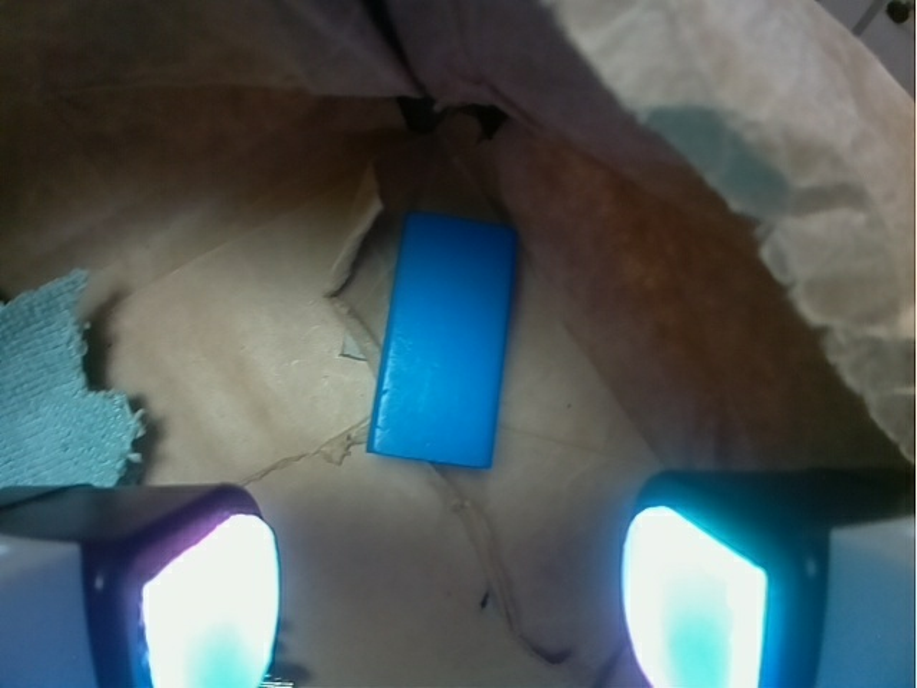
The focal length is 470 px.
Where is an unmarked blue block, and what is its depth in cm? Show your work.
Pixel: (444, 340)
Edge pixels: (429, 461), (463, 220)
Size in pixels = sqrt((463 - 429)^2 + (461 - 220)^2) = 243 px
True size ≈ 6.2 cm
Depth = focal length * true size / size in pixels = 470 * 6.2 / 243 = 12.0 cm
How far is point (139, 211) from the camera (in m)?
0.125
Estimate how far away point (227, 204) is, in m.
0.131
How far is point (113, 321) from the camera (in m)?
0.127
